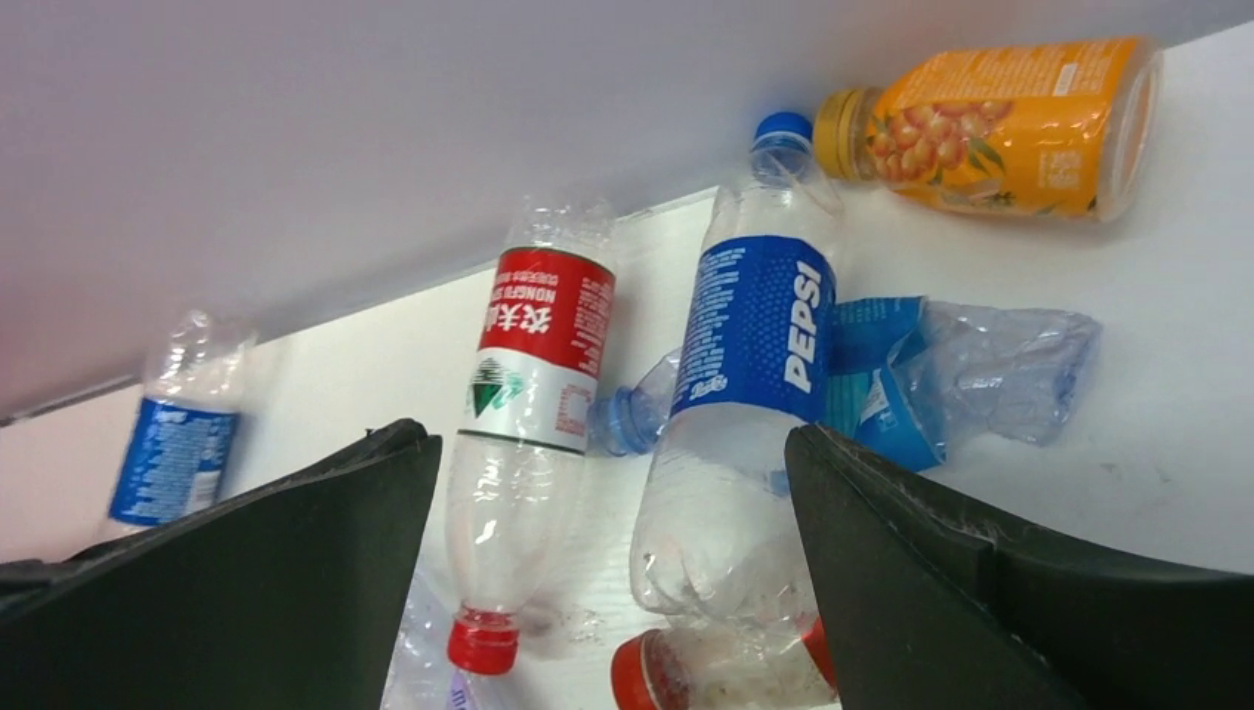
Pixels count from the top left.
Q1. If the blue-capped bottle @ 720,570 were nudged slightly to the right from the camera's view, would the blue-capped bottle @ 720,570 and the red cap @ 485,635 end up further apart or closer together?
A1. further apart

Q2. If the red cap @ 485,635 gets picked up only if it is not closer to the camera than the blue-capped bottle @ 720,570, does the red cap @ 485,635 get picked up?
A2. yes

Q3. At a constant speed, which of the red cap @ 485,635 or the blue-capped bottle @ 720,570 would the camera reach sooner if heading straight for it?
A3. the blue-capped bottle

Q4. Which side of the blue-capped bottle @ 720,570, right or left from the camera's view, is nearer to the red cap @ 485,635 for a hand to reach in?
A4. left

